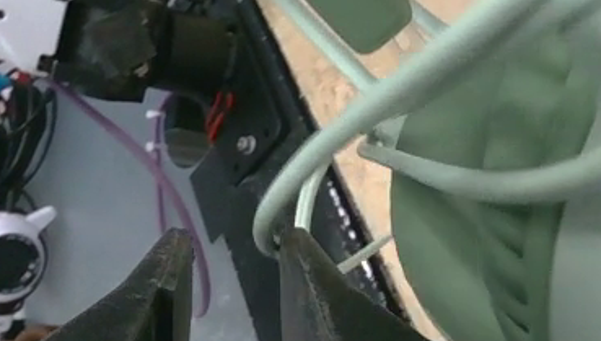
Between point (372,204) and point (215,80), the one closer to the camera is point (372,204).
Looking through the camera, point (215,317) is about 53 cm away.
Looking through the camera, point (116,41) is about 45 cm away.
